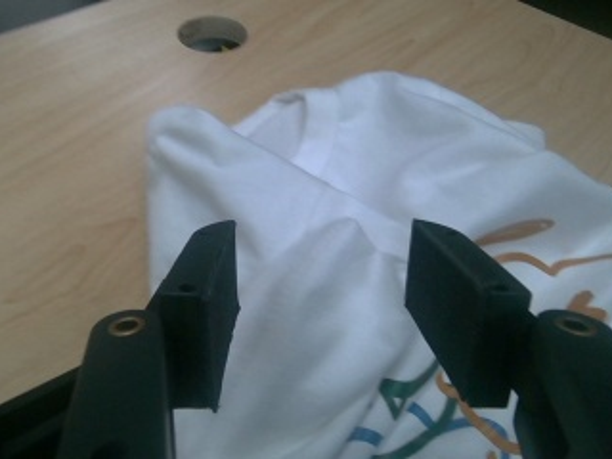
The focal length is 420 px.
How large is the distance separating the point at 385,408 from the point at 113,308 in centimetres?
11.0

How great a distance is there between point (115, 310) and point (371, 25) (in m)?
0.28

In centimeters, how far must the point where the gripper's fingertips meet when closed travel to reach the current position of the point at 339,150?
11.5

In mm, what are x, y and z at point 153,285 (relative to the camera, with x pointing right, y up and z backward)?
(-64, -24, -170)

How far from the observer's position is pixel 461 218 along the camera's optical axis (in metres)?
0.17

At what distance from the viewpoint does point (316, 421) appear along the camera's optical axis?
5.21 inches

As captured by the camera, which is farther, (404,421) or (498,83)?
(498,83)

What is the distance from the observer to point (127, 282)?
17.1cm

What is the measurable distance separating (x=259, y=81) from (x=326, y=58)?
55 mm

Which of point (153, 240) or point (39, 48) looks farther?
point (39, 48)

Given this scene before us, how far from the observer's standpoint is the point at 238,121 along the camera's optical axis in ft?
0.78

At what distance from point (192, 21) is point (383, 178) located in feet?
0.66

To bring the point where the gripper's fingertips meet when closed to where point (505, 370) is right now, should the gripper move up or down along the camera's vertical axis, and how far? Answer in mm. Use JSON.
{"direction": "down", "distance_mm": 18}

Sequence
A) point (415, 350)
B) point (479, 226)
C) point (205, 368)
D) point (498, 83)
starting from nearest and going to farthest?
1. point (205, 368)
2. point (415, 350)
3. point (479, 226)
4. point (498, 83)

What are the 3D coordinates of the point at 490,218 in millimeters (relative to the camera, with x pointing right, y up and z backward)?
(74, 4, -171)

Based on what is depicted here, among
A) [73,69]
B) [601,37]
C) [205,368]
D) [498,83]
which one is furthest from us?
[601,37]

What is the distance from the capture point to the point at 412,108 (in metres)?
0.21

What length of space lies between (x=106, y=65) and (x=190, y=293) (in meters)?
0.24

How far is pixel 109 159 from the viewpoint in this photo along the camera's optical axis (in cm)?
21.0

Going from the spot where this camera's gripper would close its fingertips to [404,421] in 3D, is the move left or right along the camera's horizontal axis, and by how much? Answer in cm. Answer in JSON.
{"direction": "right", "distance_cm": 3.2}

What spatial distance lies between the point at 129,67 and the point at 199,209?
139mm

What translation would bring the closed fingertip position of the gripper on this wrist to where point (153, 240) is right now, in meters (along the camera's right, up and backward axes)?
(-0.070, 0.003, -0.066)

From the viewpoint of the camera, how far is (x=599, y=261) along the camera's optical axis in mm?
198

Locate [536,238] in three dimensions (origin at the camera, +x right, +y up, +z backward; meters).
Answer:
(0.105, -0.004, -0.195)

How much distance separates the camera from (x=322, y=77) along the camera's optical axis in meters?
0.28

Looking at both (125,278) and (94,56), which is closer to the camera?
(125,278)

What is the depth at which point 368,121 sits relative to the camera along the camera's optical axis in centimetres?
22.0
